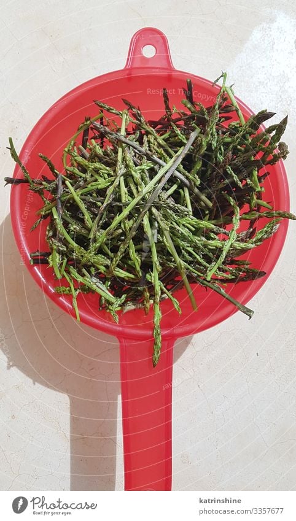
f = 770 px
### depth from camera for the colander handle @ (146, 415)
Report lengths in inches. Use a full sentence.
From the viewpoint of this photo, the colander handle @ (146, 415) is 24.9 inches away.

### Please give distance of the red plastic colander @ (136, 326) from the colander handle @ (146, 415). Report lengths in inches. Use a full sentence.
Measured in 3D, the distance from the red plastic colander @ (136, 326) to the colander handle @ (146, 415) is 2.9 inches.

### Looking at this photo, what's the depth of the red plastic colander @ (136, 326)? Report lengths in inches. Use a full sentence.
From where the picture was taken, the red plastic colander @ (136, 326) is about 24.7 inches away.

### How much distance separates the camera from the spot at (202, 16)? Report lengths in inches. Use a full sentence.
The distance from the camera to the spot at (202, 16) is 29.3 inches.

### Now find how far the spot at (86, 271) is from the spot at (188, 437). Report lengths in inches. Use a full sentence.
Taking depth into account, the spot at (188, 437) and the spot at (86, 271) are 8.5 inches apart.

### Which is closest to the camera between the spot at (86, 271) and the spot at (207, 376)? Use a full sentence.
Between the spot at (207, 376) and the spot at (86, 271), the nearer to the camera turns out to be the spot at (86, 271).

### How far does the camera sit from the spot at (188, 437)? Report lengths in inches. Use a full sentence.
From the look of it, the spot at (188, 437) is 28.0 inches from the camera.

